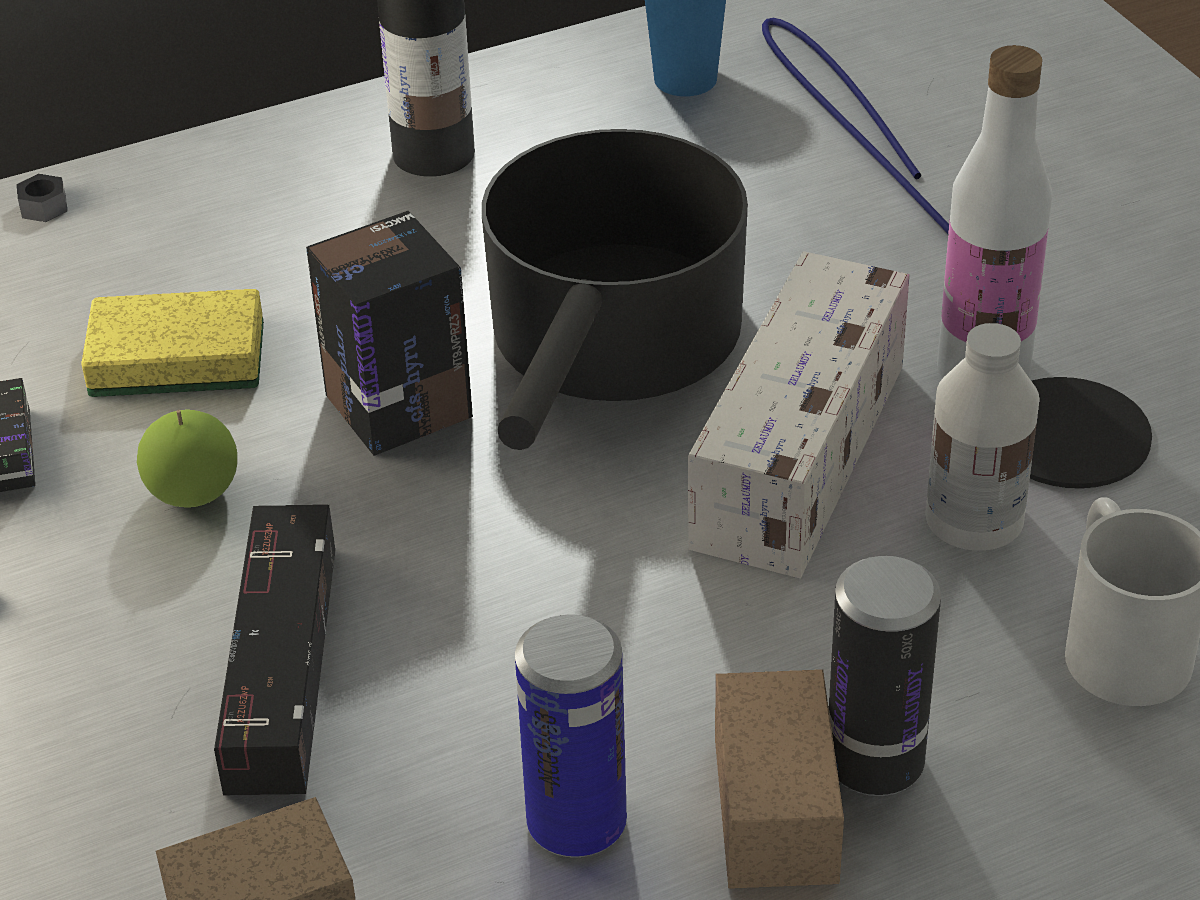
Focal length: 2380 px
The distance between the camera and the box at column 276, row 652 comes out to 1.3 m.
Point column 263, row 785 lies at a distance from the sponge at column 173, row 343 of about 0.4 m.
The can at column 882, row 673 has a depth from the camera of 1.2 m.
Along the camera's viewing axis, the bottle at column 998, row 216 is 1.4 m out.
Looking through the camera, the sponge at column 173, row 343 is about 1.5 m away.
